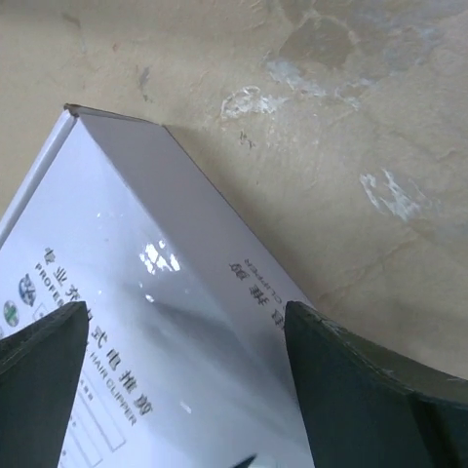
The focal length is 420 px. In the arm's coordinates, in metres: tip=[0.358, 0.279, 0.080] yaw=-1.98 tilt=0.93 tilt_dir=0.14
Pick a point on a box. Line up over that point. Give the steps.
Box: at (122, 236)
Where the gripper would land: (191, 311)
Error right in the picture ~ -0.032 m
Error up in the picture ~ 0.026 m
Picture right, in the arm's axes = (cos(yaw), sin(yaw)) = (cos(-1.98), sin(-1.98)) = (-0.398, -0.917)
Picture up, in the arm's axes = (-sin(yaw), cos(yaw)) = (0.917, -0.398)
Move = error right * picture right + error up * picture up = -0.032 * (-0.398, -0.917) + 0.026 * (0.917, -0.398) = (0.037, 0.019) m
New position = tip + move = (0.358, 0.279) + (0.037, 0.019) = (0.395, 0.298) m
Distance to move = sqrt(0.037**2 + 0.019**2) = 0.042 m
Lined up already (within 0.02 m)? 0.042 >= 0.02, so no
